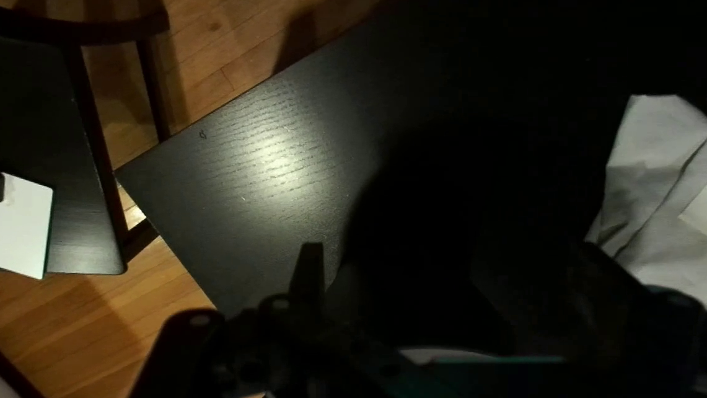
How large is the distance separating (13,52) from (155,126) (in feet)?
1.247

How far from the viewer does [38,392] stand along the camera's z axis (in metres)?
1.627

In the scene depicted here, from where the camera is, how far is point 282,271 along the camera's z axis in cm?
56.9

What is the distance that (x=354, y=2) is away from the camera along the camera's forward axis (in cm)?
112.7

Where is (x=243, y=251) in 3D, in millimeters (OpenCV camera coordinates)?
(-136, 65, 561)

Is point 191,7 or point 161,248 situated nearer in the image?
point 191,7

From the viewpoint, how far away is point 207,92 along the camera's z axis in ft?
4.040

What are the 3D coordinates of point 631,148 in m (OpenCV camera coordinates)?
(0.307, -0.056, 0.496)

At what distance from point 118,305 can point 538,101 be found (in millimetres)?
1450

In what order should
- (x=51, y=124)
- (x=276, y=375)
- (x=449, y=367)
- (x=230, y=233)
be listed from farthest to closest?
(x=51, y=124)
(x=230, y=233)
(x=276, y=375)
(x=449, y=367)

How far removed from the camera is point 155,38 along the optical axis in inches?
46.99

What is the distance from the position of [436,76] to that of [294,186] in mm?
201

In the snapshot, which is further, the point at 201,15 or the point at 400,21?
the point at 201,15

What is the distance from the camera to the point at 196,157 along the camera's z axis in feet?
1.718

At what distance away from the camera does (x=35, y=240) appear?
89.3 centimetres

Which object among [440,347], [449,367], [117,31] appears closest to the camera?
[449,367]

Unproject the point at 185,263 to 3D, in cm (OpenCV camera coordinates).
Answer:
(-20.9, 8.0, 56.9)

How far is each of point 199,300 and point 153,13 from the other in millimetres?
843

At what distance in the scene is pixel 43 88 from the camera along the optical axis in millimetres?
802

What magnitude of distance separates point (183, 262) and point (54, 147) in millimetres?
455

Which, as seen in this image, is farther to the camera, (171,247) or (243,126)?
(171,247)

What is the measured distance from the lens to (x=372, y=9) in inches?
44.45

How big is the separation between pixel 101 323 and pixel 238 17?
42.60 inches
